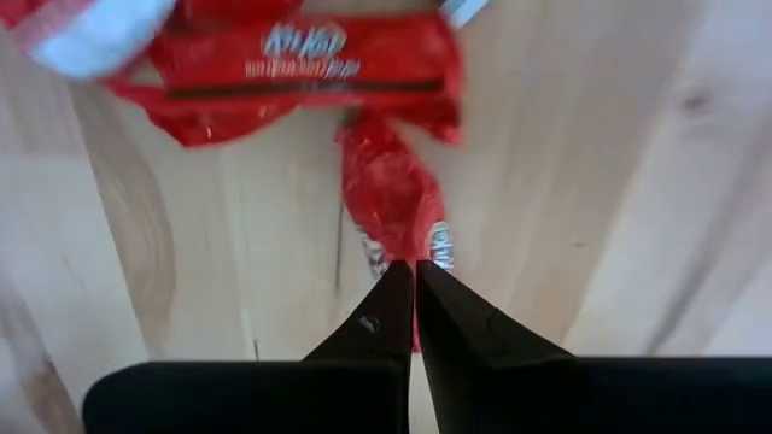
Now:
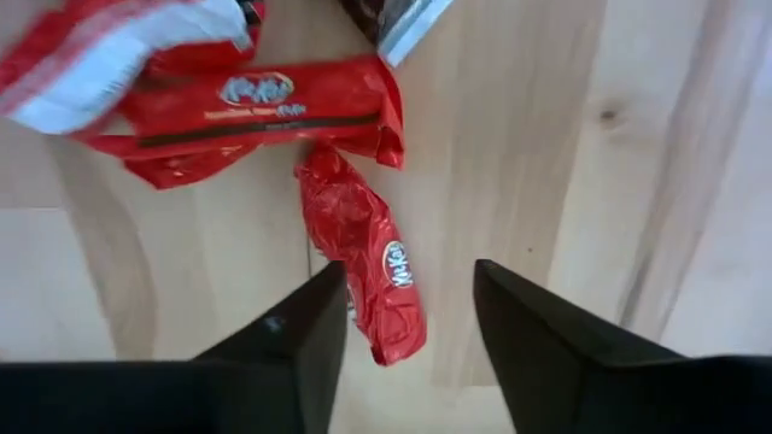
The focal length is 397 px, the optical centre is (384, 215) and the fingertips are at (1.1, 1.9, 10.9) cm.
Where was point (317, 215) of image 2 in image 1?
[363, 186]
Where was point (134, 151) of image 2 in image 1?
[161, 102]
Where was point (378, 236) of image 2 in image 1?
[425, 215]
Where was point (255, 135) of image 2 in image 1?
[298, 94]
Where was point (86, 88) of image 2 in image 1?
[110, 24]
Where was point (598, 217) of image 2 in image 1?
[659, 216]
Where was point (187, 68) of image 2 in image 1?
[226, 9]
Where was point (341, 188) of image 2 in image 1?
[391, 160]
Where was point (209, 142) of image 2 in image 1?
[246, 98]
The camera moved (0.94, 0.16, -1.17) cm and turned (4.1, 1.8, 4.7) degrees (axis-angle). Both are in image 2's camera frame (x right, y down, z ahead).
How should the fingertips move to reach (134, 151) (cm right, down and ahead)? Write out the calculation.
Same point in image 1: (161, 102)
Lens distortion: small
Without the rotation = (161, 102) rotated by (-4.1, -1.8, -4.7) degrees = (141, 149)
Shift in x = 141 - 134 = 7 px, too small to triangulate
Depth ≈ 10.5 cm
Right of the camera = (x - centre x) × depth / focal length = (134 - 384) × 10.5 / 397 = -6.6 cm
Down from the camera = (y - centre y) × depth / focal length = (151 - 215) × 10.5 / 397 = -1.7 cm
Offset = (right, down, depth) - fingertips = (-6.6, -1.7, 10.5) - (1.1, 1.9, 10.9) = (-7.7, -3.6, -0.4) cm
Would closing now pinch that exact spot? no
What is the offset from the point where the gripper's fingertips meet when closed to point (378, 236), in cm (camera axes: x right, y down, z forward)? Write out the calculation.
Same point in image 1: (425, 215)
Lens distortion: small
Without the rotation = (425, 215) rotated by (-4.1, -1.8, -4.7) degrees = (414, 241)
Shift in x = 414 - 378 = 36 px
Pixels from centre = 414 - 384 = 30 px
Depth = (focal length × move right - pixels from centre × move ahead) / shift = (397 × 0.94 - 30 × (-1.17)) / 36 = (373.18 - (-35.1)) / 36 = 408.28 / 36 = 11.3 cm
Right of the camera = (x - centre x) × depth / focal length = (378 - 384) × 11.3 / 397 = -0.2 cm
Down from the camera = (y - centre y) × depth / focal length = (236 - 215) × 11.3 / 397 = 0.6 cm
Offset = (right, down, depth) - fingertips = (-0.2, 0.6, 11.3) - (1.1, 1.9, 10.9) = (-1.3, -1.3, 0.4) cm
Would closing now pinch that exact spot? maybe
